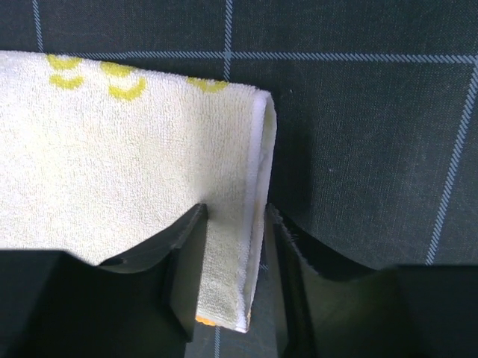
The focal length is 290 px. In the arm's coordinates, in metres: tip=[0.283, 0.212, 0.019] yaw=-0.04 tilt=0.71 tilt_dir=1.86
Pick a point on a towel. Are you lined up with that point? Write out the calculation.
Towel: pixel (113, 147)
Going straight down, the gripper lands at: (234, 213)
Gap right in the image: about -0.061 m
Gap up in the image: about 0.033 m
Image right, in the arm's axes = (cos(yaw), sin(yaw)) = (cos(-0.04), sin(-0.04)) = (0.999, -0.040)
Image up, in the arm's axes = (-sin(yaw), cos(yaw)) = (0.040, 0.999)
Move = gap right * image right + gap up * image up = -0.061 * (0.999, -0.040) + 0.033 * (0.040, 0.999) = (-0.060, 0.035) m
Goal = tip + move = (0.283, 0.212) + (-0.060, 0.035) = (0.223, 0.247) m
Length of the move = sqrt((-0.060)^2 + 0.035^2) = 0.069 m
Lined up (within 0.02 m)? 0.069 >= 0.02, so no
